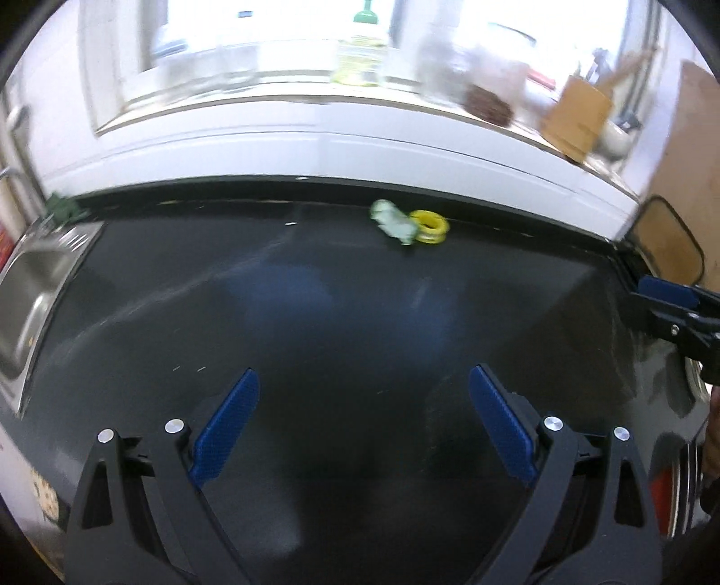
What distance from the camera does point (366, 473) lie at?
0.208 meters

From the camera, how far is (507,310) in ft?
1.085

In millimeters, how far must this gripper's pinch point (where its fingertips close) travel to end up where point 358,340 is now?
157

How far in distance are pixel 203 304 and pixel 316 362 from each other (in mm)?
154

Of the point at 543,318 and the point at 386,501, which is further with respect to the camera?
the point at 543,318

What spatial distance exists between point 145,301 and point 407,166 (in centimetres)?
41.4

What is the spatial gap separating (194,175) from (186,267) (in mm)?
184

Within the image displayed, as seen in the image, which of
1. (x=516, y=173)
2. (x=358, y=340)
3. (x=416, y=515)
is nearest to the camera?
(x=416, y=515)

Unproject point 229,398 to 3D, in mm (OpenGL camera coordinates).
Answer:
(-45, -37, -84)

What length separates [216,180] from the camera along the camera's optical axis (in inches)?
14.94

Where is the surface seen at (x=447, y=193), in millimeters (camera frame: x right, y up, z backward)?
(140, 158, -409)

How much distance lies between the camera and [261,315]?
29.2 cm

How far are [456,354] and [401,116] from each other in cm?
31.0

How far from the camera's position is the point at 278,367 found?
0.851ft

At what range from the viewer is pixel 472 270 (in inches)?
14.43

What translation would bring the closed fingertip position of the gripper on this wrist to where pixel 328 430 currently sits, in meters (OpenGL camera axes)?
(-0.028, -0.091, -0.099)

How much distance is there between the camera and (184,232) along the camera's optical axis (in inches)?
14.05

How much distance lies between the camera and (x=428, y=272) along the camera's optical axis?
353mm

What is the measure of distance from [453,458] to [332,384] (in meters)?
0.140

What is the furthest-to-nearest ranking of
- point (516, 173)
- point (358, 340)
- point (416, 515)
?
point (516, 173)
point (358, 340)
point (416, 515)

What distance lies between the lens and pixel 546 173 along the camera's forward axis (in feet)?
1.156

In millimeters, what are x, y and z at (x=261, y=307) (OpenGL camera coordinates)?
(-110, -17, -297)

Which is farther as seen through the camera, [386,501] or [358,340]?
[358,340]

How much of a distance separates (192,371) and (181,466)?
0.767 ft

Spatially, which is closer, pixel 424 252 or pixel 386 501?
pixel 386 501

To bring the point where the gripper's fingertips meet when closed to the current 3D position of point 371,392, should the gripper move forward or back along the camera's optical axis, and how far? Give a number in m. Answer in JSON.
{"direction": "forward", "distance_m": 0.124}

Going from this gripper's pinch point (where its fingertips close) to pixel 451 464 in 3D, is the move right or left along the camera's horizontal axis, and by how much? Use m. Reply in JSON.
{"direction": "right", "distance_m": 0.087}
